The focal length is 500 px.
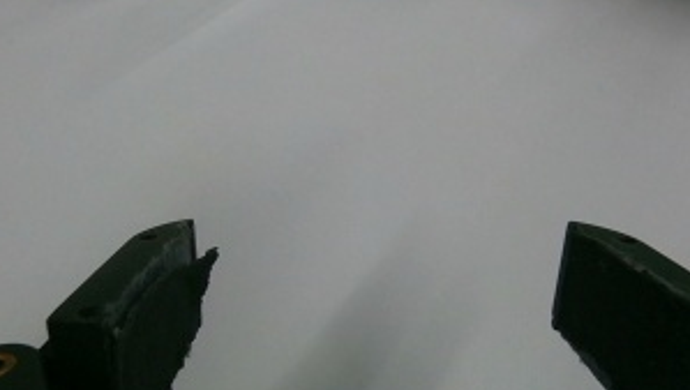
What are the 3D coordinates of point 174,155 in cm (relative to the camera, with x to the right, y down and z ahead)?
(-7.1, -1.6, 20.7)

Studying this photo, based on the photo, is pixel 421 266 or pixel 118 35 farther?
pixel 118 35

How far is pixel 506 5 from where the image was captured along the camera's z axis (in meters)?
0.302

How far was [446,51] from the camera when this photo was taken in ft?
0.885

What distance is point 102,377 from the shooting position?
66 mm

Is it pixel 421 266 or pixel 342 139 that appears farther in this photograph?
pixel 342 139

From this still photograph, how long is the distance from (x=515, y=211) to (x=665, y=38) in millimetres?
182

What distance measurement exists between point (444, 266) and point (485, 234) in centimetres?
2.5

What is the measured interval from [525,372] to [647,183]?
121 mm

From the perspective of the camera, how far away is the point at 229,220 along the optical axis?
193mm

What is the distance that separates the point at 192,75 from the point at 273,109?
4.2cm

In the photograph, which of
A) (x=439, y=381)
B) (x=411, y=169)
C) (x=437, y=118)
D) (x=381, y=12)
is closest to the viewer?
(x=439, y=381)

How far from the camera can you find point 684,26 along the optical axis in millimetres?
318

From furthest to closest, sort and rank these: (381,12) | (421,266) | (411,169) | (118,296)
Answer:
1. (381,12)
2. (411,169)
3. (421,266)
4. (118,296)

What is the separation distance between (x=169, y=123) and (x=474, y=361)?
15.6 cm

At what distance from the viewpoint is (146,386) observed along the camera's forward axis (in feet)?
0.243

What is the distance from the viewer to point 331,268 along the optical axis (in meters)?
0.188

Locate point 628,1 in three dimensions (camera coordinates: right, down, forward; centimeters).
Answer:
(17.9, -12.2, 32.4)

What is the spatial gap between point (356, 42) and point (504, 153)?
0.095m

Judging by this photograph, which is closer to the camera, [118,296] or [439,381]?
[118,296]

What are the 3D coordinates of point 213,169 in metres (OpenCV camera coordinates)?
(-0.054, -0.010, 0.206)

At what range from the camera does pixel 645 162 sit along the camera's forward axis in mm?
245

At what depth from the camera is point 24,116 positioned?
0.207 metres
